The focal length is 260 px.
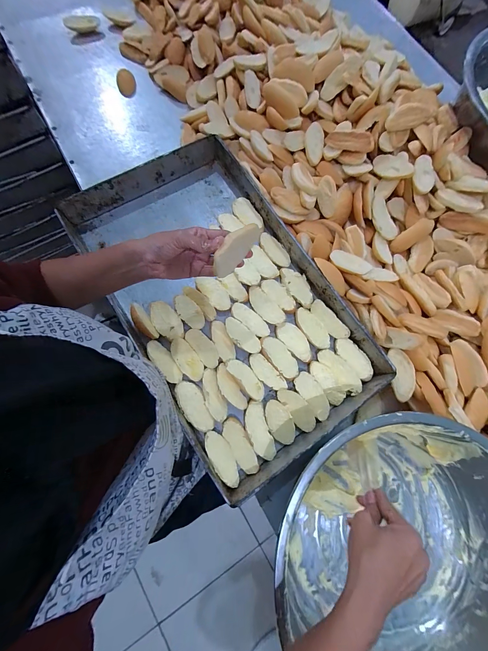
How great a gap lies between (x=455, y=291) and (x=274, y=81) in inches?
22.45

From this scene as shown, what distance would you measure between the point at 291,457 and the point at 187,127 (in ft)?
2.466

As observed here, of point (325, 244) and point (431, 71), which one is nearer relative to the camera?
point (325, 244)

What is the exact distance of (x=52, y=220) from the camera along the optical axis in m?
0.674

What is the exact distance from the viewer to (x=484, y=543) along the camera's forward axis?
419 mm

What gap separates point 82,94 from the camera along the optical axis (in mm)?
649

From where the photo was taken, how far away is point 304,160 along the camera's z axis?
573 millimetres

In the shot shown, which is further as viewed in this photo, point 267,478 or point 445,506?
point 445,506

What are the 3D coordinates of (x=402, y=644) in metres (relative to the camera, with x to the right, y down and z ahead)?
(0.245, 0.494, 0.401)

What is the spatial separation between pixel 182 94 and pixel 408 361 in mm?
827

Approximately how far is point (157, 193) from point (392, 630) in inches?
35.57

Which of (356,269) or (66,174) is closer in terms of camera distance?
(356,269)

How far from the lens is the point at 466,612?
0.403m

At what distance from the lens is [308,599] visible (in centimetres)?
41.0

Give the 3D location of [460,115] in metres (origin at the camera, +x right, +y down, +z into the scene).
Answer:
(0.523, -0.508, 0.625)

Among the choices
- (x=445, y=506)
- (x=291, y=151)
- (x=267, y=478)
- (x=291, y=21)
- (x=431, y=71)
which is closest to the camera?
(x=267, y=478)

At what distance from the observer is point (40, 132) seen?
1.756 ft

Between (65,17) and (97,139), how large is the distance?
0.382 metres

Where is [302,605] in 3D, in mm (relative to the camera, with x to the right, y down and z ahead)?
(89, 424, 392)

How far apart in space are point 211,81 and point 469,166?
0.629 metres

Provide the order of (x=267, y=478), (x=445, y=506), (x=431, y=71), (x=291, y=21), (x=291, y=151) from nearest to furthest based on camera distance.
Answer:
(x=267, y=478), (x=445, y=506), (x=291, y=151), (x=291, y=21), (x=431, y=71)

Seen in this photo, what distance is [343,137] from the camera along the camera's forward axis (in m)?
0.539

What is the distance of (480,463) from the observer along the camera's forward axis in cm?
40.3
